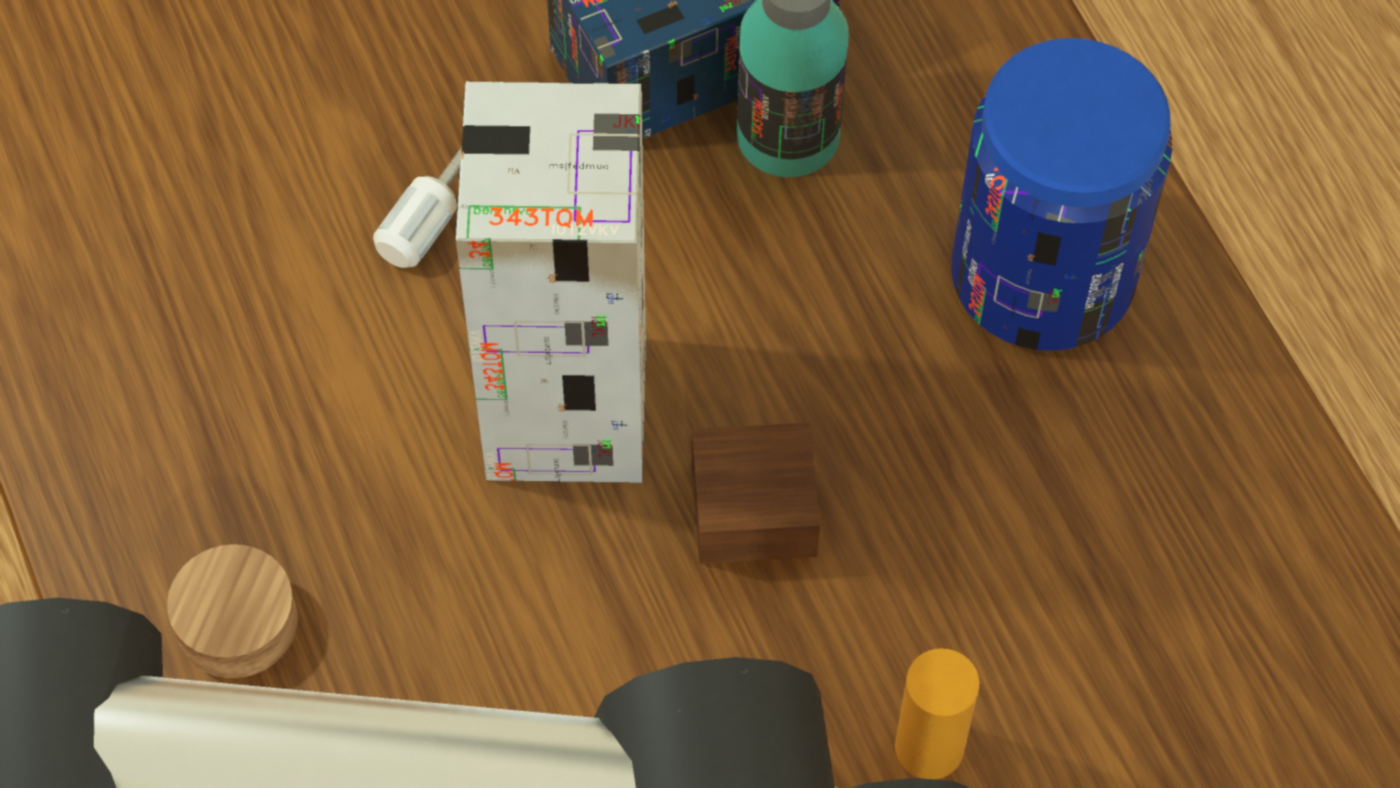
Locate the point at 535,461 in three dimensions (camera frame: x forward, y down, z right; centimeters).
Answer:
(123.8, 2.9, -7.1)

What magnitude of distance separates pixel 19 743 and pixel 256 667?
1.143 feet

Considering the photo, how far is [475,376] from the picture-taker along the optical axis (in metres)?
1.173

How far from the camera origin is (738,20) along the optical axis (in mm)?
1296

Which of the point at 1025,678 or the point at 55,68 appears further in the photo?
the point at 55,68

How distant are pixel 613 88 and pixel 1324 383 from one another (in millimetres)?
1288

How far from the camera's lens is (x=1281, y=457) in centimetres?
126.3

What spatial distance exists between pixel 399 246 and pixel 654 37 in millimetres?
147

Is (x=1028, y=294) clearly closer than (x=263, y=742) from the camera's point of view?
No

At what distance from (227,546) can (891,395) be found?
298mm

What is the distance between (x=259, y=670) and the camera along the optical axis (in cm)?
120.9

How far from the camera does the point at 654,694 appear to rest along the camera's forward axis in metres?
0.838

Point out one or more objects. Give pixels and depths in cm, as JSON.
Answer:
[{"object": "cylinder", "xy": [936, 713], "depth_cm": 113.0}]

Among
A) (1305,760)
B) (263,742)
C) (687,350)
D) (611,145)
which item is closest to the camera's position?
(263,742)

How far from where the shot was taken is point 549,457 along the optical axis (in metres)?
1.234

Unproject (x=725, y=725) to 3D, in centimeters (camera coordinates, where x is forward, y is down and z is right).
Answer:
(82.8, 9.5, 0.7)

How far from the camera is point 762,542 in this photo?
1222 mm

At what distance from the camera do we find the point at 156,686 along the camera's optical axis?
2.876 ft
